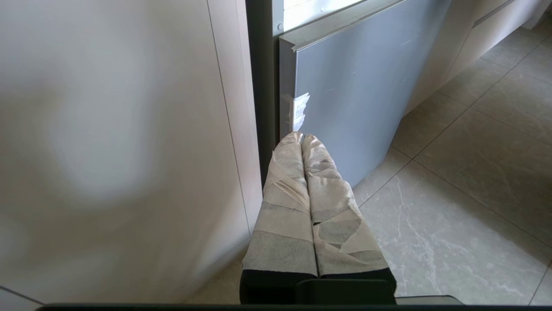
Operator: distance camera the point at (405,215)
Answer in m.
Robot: 1.183 m.
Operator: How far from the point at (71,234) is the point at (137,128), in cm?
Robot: 22.7 cm.
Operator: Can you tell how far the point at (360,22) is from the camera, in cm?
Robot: 56.1 cm.
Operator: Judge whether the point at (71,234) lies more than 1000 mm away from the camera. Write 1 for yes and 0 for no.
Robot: 0
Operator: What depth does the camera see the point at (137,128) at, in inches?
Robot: 17.9 in.
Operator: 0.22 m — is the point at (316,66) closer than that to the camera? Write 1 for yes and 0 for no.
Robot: 0
